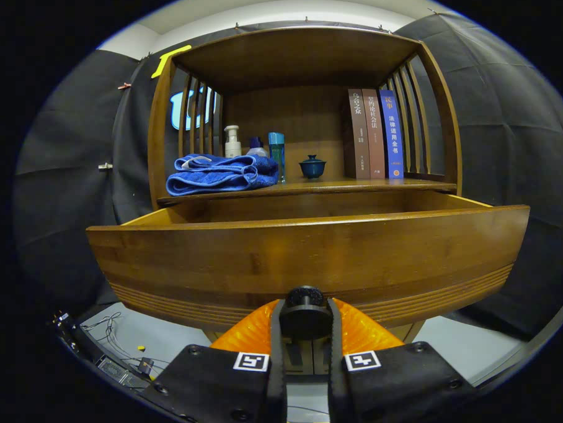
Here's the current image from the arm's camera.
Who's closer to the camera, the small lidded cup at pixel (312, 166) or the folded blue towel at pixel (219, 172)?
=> folded blue towel
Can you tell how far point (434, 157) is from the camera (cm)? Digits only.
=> 70.4
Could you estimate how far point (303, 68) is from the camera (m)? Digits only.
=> 0.419
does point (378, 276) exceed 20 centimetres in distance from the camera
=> no
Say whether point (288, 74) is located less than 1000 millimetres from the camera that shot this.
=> yes
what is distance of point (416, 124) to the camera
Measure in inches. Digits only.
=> 13.7
